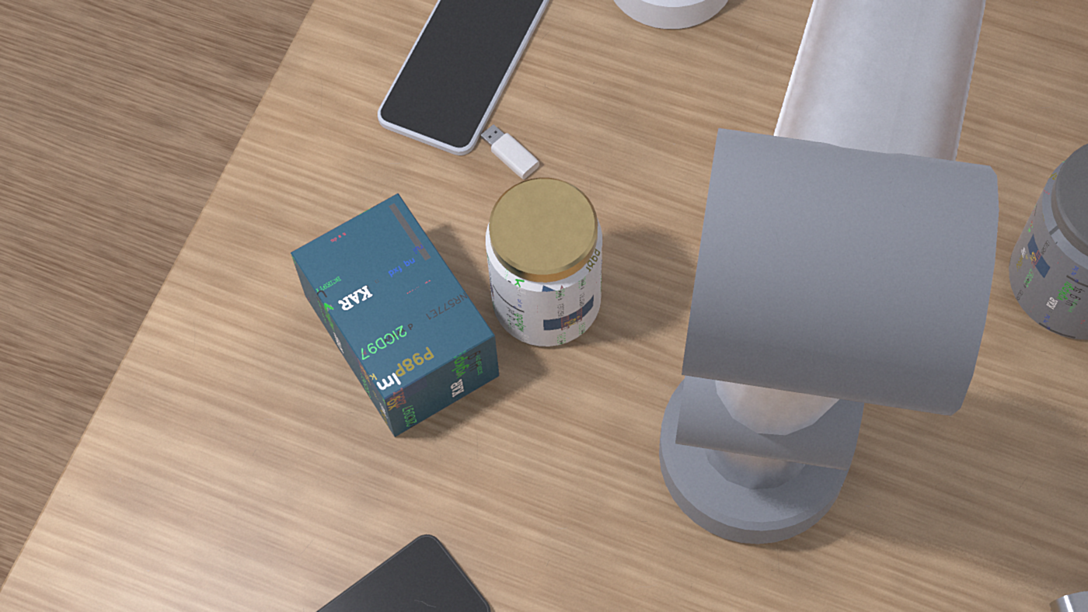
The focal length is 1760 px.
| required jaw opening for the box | 8.6 cm. |
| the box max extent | 13.1 cm. |
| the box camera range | 107.3 cm. |
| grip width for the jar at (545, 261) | 6.8 cm. |
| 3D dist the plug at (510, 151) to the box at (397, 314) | 16.9 cm. |
